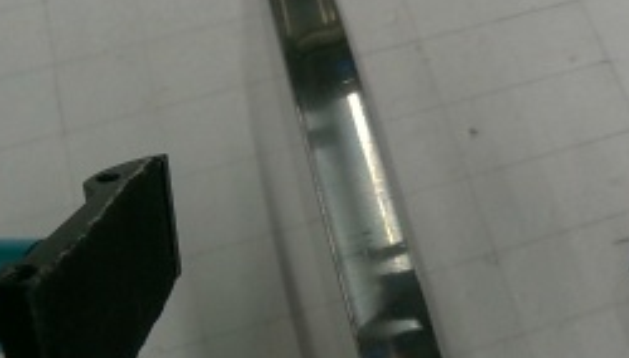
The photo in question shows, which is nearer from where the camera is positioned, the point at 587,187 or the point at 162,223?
the point at 162,223

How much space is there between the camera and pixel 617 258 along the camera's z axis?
13.0 cm

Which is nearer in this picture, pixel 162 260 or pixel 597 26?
pixel 162 260

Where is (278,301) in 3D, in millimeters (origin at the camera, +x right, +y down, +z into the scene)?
(-8, 29, 131)

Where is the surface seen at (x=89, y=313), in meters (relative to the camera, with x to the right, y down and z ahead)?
(-0.029, 0.017, 0.073)

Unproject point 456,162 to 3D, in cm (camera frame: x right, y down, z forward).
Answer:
(3.6, -0.4, 13.7)

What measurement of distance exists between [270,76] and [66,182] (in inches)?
2.26

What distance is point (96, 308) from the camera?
7.5cm

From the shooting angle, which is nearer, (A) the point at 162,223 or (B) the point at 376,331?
(A) the point at 162,223

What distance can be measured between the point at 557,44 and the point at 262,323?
0.106 metres

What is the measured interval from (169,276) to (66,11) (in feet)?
0.305

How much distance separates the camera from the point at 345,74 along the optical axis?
0.143 m

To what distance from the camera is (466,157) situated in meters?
0.137

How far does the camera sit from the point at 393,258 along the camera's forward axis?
0.432ft

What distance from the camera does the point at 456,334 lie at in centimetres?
12.7

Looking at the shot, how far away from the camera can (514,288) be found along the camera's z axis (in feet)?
0.424

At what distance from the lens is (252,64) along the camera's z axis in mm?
146

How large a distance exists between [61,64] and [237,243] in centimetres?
6.8

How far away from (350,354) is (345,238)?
2.7 centimetres

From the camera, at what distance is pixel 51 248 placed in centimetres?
6.9

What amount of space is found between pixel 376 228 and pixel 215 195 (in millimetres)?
41
